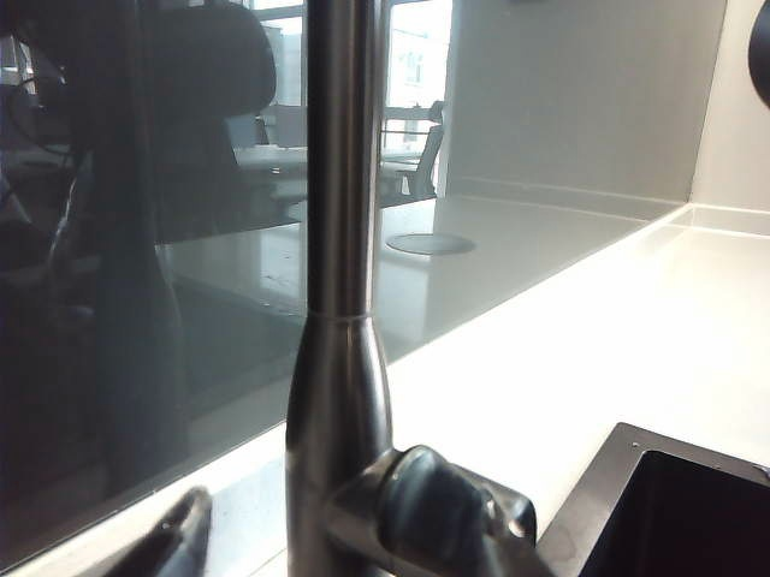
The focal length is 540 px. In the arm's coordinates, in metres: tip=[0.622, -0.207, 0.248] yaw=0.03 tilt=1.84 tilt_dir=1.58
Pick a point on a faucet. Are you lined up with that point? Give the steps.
Faucet: pixel (389, 510)
Spot straight below the gripper: below the picture
Gap right in the picture ≈ 0.007 m
Gap up in the picture ≈ 0.008 m
Picture right, in the arm's axes = (cos(yaw), sin(yaw)) = (cos(0.03), sin(0.03)) = (1.000, 0.030)
Picture up, in the arm's axes = (-sin(yaw), cos(yaw)) = (-0.030, 1.000)
Move = gap right × picture right + gap up × picture up = 0.007 × (1.000, 0.030) + 0.008 × (-0.030, 1.000) = (0.007, 0.008) m
Goal = tip + move = (0.622, -0.207) + (0.007, 0.008) = (0.629, -0.199) m
Distance to move = √(0.007² + 0.008²) = 0.011 m
Lined up (within 0.02 m)? 0.011 < 0.02, so yes
